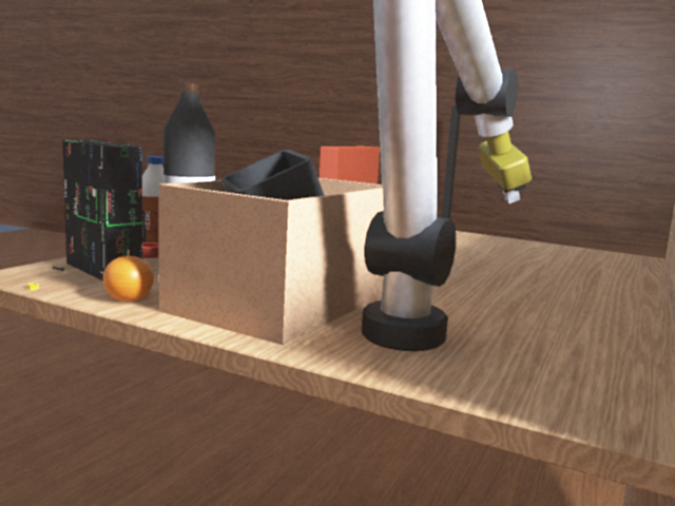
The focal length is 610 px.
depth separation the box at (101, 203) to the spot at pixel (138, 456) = 1125 millimetres
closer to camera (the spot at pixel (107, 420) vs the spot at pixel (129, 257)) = The spot at pixel (129, 257)
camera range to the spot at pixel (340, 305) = 834 millimetres
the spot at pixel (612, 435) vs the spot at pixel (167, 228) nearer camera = The spot at pixel (612, 435)
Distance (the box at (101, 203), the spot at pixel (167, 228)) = 194 millimetres
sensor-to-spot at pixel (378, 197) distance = 887 millimetres
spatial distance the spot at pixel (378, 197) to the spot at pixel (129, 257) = 359 millimetres
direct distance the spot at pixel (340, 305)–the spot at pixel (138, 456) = 1510 millimetres
